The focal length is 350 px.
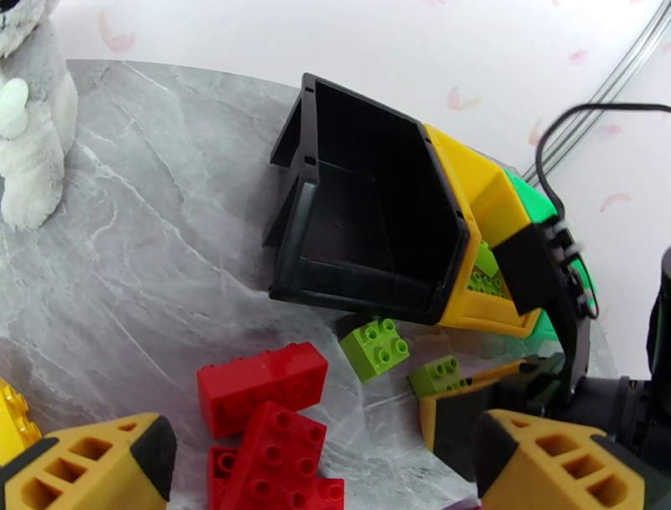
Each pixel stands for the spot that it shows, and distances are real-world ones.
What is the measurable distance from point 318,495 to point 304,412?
0.05 metres

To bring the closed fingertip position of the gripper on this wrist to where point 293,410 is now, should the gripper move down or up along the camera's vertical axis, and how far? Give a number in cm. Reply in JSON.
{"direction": "down", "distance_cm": 3.0}

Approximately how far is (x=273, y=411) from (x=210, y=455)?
0.04 m

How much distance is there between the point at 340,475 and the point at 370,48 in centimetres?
44.2

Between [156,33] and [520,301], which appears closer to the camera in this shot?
[520,301]

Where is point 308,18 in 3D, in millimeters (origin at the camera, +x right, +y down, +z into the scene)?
(-20, -278, 326)

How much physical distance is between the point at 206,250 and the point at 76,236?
0.09 metres

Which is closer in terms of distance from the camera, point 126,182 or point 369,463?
point 369,463

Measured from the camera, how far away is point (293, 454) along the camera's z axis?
13.3 cm

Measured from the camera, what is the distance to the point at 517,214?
1.015 feet

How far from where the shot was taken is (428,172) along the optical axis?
26.2 centimetres

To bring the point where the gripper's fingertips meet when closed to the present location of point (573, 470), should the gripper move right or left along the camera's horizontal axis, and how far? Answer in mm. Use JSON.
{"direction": "right", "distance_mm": 59}

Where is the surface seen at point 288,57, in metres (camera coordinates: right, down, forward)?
(-0.044, -0.246, 0.366)

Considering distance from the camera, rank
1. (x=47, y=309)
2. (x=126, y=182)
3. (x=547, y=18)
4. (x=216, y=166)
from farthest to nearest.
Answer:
(x=547, y=18)
(x=216, y=166)
(x=126, y=182)
(x=47, y=309)

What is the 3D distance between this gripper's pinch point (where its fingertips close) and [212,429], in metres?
0.09

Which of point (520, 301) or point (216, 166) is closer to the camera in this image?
point (520, 301)

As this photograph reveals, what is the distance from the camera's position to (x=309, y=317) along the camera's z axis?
0.741 ft

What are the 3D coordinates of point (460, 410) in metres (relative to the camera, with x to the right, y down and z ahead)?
(0.074, 0.081, 0.170)

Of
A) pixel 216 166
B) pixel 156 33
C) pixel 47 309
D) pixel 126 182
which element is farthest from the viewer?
pixel 156 33

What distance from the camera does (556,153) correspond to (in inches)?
23.12

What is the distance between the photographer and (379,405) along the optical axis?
21.0 cm

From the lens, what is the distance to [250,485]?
4.47 inches

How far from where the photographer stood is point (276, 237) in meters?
0.23

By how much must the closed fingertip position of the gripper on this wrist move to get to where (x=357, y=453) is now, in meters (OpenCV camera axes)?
(0.017, 0.064, 0.095)

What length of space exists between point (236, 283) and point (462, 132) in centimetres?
48.8

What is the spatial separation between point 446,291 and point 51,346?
0.25m

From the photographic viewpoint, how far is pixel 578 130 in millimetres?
532
